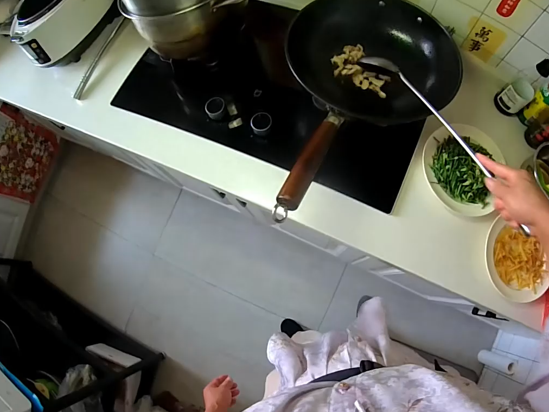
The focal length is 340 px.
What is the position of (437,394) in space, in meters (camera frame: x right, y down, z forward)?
(0.141, 0.164, 0.234)

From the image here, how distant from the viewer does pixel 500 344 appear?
1075 millimetres

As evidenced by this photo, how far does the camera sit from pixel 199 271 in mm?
1351

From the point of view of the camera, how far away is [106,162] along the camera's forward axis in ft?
4.616

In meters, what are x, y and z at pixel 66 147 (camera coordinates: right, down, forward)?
(-1.039, -0.317, 1.412)

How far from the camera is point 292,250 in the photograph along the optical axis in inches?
50.59

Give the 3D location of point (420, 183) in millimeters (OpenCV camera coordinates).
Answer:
(281, -49, 607)

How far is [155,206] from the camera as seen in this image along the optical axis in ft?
4.623

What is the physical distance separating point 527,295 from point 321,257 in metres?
0.811

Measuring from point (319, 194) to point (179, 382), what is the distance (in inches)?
44.00

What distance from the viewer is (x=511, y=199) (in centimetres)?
33.7

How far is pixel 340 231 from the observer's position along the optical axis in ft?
2.108

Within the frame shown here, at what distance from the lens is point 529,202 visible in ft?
1.017

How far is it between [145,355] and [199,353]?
254 mm

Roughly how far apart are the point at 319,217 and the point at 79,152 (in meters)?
1.327

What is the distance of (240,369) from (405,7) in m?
1.373

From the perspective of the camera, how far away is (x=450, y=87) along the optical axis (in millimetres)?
570
